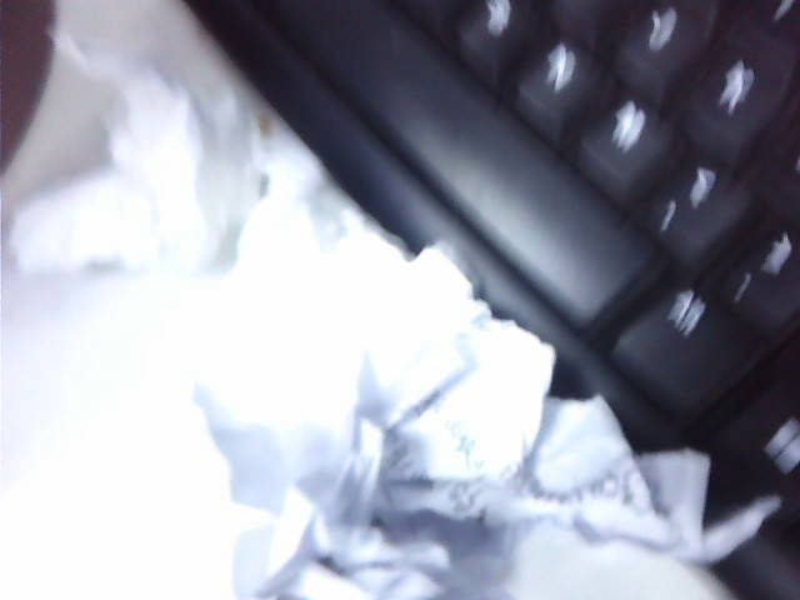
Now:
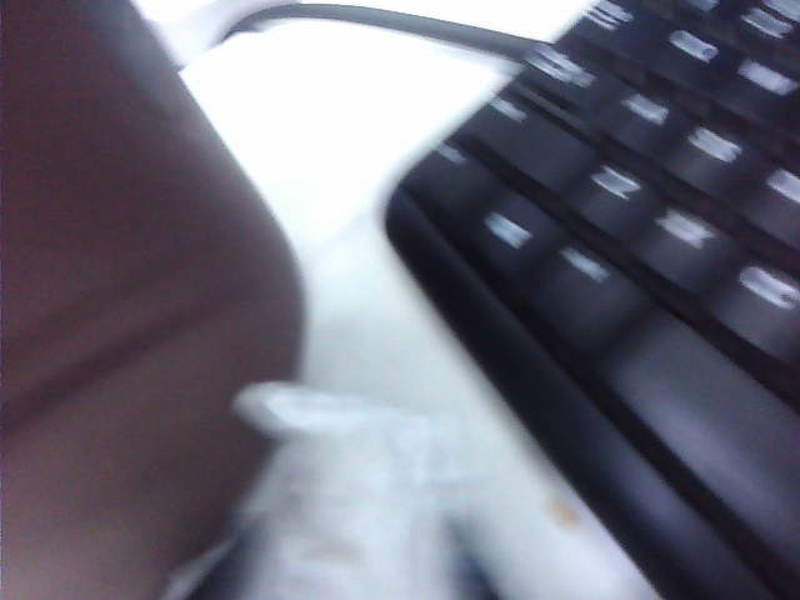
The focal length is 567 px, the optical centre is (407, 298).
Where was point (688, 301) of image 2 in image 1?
out of view
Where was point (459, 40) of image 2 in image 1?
out of view
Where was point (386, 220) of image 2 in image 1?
out of view
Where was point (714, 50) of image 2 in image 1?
out of view
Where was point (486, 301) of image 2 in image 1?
out of view
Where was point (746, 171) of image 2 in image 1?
out of view
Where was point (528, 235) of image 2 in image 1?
out of view
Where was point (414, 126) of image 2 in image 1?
out of view
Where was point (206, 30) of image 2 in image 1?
out of view
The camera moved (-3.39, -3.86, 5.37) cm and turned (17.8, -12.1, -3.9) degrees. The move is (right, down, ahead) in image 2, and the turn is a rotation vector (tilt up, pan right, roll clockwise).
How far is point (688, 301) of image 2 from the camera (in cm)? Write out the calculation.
Match in image 1: out of view, so can't triangulate
Estimated depth ~ 10.8 cm
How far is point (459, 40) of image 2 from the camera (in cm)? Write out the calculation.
Match in image 1: out of view, so can't triangulate
Estimated depth ~ 20.6 cm
